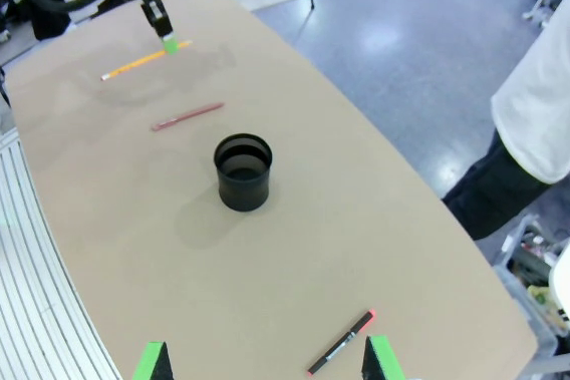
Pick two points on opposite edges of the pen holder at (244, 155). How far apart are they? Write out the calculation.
Actual size ≈ 12.0 cm
Edges: (242, 133), (242, 211)
Apparent size = 211 − 133 = 78 px
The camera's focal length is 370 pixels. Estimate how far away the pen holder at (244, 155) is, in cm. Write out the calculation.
Depth = focal length × actual size ÷ apparent size = 370 × 12.0 ÷ 78 = 56.9 cm
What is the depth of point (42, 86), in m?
0.675
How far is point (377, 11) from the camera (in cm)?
223.6
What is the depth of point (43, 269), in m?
0.673
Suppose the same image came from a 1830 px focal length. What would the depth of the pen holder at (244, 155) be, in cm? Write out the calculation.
Depth = focal length × actual size ÷ apparent size = 1830 × 12.0 ÷ 78 = 281.5 cm
